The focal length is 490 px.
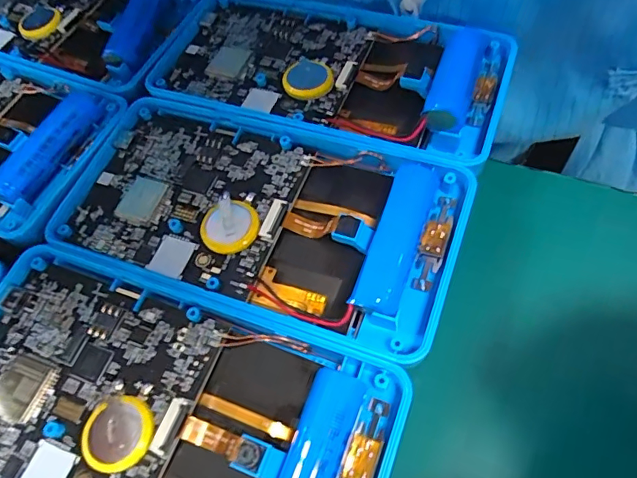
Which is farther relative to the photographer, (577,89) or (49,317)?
(577,89)

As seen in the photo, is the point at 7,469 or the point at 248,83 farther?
the point at 248,83

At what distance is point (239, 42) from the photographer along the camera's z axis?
0.706 ft

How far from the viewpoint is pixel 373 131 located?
18.1 cm

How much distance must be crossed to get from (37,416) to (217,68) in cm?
14.3

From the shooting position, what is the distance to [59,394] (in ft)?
0.501

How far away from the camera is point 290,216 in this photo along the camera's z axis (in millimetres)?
170

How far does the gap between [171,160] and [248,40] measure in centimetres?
6.7

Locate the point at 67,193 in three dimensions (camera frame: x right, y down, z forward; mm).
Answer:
(-93, -17, 183)

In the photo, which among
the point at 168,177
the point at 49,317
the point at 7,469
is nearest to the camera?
the point at 7,469

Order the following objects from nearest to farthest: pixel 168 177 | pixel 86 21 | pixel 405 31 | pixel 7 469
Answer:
pixel 7 469 → pixel 168 177 → pixel 405 31 → pixel 86 21

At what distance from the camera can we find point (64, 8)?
0.242 m

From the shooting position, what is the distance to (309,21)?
21.7 cm

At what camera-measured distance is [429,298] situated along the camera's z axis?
153 millimetres

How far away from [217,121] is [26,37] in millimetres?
117

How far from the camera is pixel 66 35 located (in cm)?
23.5

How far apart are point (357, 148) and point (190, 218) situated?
65 millimetres

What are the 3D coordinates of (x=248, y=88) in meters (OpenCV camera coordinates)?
(-0.028, -0.061, 0.199)

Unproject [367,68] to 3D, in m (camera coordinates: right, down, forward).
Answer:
(0.020, -0.070, 0.201)

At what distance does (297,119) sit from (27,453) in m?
0.138

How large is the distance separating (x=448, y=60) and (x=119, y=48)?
13.8 centimetres

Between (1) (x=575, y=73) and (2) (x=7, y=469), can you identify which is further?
(1) (x=575, y=73)

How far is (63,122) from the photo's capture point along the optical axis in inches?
7.64
